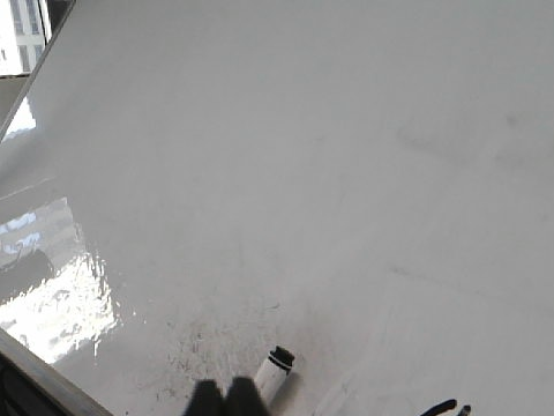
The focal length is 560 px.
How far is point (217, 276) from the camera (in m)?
0.424
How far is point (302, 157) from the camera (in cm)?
41.1
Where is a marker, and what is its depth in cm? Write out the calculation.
Pixel: (272, 373)
Opposite edges: (259, 365), (284, 382)
Span in pixels = √((284 - 259)² + (382 - 365)²) = 30 px
Real span ≈ 1.9 cm
Depth = focal length × real span / span in pixels = 560 × 1.9 / 30 = 35.5 cm
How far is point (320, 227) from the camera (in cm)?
37.3
